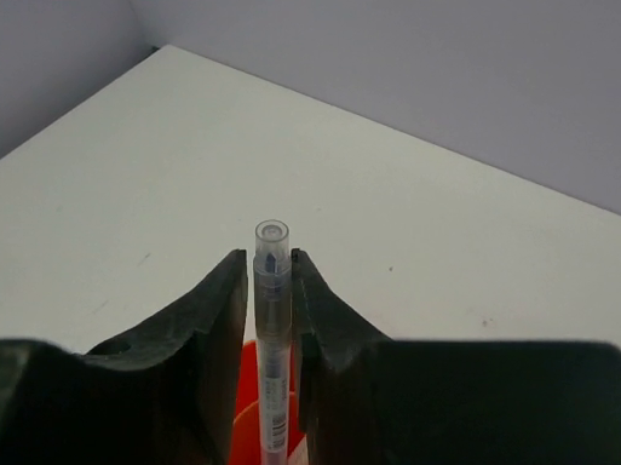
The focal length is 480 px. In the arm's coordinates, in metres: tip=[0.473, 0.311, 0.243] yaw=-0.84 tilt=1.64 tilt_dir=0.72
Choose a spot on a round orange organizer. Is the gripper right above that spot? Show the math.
Round orange organizer: pixel (241, 447)
Where the gripper would land: (340, 464)
Offset right in the image ≈ -0.036 m
Offset up in the image ≈ -0.020 m, ignoring height (the point only appears above the landing spot because of the viewpoint)
Image right, in the arm's axes = (cos(yaw), sin(yaw)) = (cos(-0.84), sin(-0.84)) = (0.667, -0.745)
Image up, in the arm's axes = (-sin(yaw), cos(yaw)) = (0.745, 0.667)
Move = offset right × image right + offset up × image up = -0.036 × (0.667, -0.745) + (-0.020) × (0.745, 0.667) = (-0.039, 0.013) m
Target = tip + move = (0.473, 0.311) + (-0.039, 0.013) = (0.434, 0.324) m
Distance to move = √((-0.039)² + 0.013²) = 0.041 m
Lined up (within 0.02 m)? 0.041 ≥ 0.02, so no
